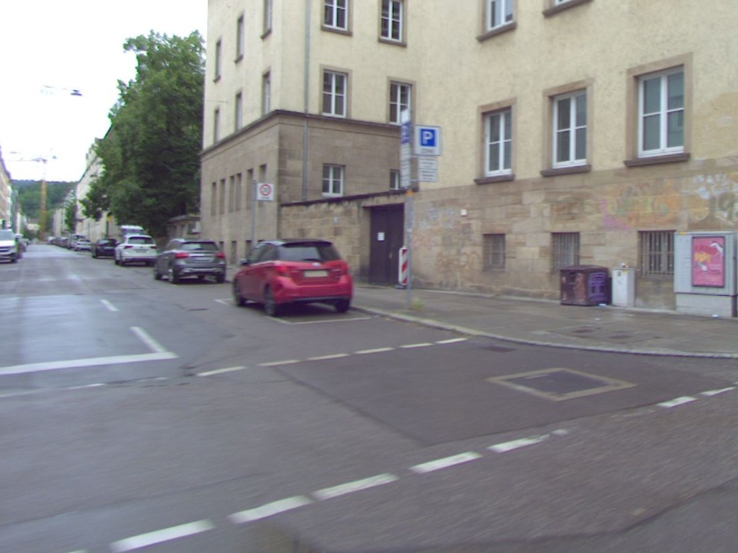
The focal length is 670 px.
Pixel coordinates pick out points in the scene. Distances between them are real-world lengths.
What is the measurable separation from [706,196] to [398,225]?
10.9 metres

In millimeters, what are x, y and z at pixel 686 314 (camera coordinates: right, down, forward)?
(5527, 652, 11254)

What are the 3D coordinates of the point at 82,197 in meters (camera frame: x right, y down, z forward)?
(-27.13, -7.34, 66.26)

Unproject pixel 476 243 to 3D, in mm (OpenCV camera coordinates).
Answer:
(2885, -851, 17820)

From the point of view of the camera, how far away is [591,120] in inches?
567

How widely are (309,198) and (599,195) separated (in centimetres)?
1664

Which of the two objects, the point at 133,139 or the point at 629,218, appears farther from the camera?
the point at 133,139

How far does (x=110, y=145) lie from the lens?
56.0 meters

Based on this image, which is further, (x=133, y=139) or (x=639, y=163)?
(x=133, y=139)

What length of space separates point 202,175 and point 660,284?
108 ft

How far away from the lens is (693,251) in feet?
39.3

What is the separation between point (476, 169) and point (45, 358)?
39.1 feet

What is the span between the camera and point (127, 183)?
48472mm

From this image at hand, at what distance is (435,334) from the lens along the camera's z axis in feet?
34.1

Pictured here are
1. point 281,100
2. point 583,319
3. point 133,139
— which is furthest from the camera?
point 133,139

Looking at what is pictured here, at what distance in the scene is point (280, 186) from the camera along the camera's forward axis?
2843cm

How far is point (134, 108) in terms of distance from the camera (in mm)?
48333

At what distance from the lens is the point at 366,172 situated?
30093 millimetres

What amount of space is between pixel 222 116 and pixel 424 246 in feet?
70.1

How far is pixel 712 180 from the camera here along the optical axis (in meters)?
12.0

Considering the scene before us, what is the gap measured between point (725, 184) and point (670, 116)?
6.53 feet

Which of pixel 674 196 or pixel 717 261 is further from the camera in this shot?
pixel 674 196

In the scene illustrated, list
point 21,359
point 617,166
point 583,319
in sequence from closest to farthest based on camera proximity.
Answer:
point 21,359 < point 583,319 < point 617,166
